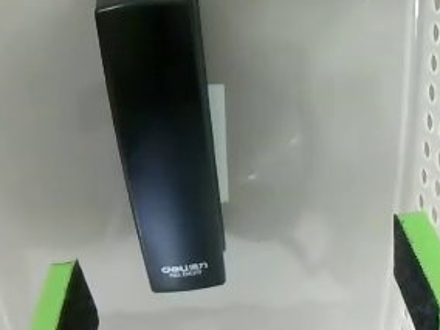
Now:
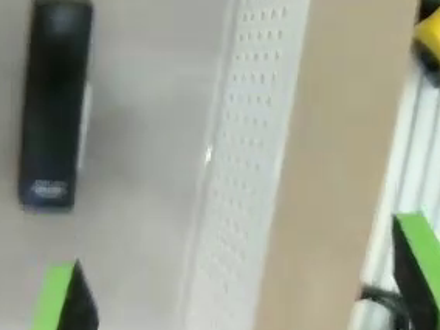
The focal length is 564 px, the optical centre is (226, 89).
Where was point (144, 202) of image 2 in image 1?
[326, 219]
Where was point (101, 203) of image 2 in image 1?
[266, 232]
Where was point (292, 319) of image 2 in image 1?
out of view
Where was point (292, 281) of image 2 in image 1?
out of view
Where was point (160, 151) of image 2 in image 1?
[340, 149]
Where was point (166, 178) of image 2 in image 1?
[353, 184]
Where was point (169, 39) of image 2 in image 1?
out of view
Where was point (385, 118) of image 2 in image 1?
out of view
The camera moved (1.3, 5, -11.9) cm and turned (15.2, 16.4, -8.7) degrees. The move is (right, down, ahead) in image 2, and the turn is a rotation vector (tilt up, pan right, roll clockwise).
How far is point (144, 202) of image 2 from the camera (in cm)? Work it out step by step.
In image 1: (326, 219)
Lens distortion: small
Corrected for the turn = (326, 219) rotated by (-15.2, -16.4, 8.7) degrees = (130, 393)
Shift in y = 393 - 202 = 191 px
Pixels from centre = 393 - 89 = 304 px
Depth = (focal length * move down - pixels from centre * move ahead) / shift = (564 * 5 - 304 * (-11.9)) / 191 = (2820 - (-3617.6)) / 191 = 6437.6 / 191 = 33.7 cm
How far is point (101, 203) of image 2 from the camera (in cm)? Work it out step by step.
In image 1: (266, 232)
Lens distortion: small
Corrected for the turn = (266, 232) rotated by (-15.2, -16.4, 8.7) degrees = (59, 406)
Shift in y = 406 - 203 = 203 px
Pixels from centre = 406 - 89 = 317 px
Depth = (focal length * move down - pixels from centre * move ahead) / shift = (564 * 5 - 317 * (-11.9)) / 203 = (2820 - (-3772.3)) / 203 = 6592.3 / 203 = 32.5 cm
